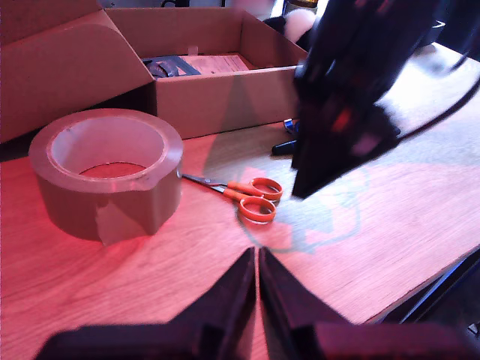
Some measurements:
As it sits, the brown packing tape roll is 1.9 in tall.
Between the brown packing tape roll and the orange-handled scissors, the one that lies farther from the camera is the orange-handled scissors.
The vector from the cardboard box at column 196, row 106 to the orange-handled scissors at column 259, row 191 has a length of 4.3 in.
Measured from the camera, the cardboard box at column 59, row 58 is 10.0 in away.
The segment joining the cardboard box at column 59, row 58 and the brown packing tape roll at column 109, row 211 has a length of 4.9 in.
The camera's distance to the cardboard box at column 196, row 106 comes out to 13.2 in.
